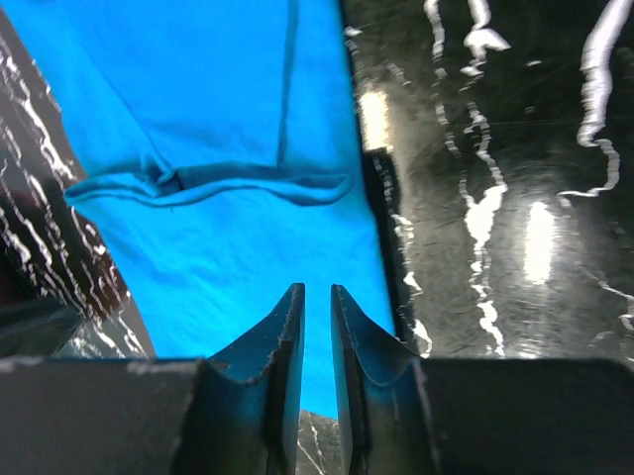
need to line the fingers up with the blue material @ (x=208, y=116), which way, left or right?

left

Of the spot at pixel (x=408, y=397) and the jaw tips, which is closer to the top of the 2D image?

The jaw tips.

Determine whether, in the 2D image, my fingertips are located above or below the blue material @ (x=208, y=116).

Below.

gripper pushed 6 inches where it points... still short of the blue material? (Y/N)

N.

